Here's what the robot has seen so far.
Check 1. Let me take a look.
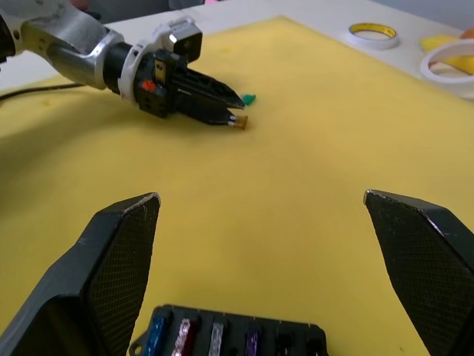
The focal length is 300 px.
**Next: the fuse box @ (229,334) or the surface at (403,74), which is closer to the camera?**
The fuse box @ (229,334).

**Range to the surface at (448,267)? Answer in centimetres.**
6.5 centimeters.

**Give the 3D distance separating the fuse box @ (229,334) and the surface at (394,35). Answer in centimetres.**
57.4 centimeters.

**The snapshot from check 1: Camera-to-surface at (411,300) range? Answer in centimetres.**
7.9 centimeters.

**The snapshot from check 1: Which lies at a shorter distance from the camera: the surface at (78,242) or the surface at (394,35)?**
The surface at (78,242).

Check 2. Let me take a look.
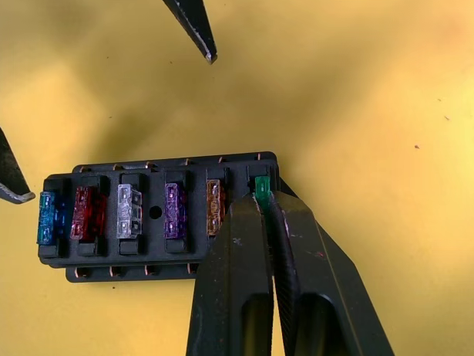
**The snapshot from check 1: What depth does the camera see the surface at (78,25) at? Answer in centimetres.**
28.5 centimeters.

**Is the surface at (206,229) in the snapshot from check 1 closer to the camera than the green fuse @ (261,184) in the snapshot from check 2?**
No.

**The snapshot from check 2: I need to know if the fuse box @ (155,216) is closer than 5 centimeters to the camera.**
No.

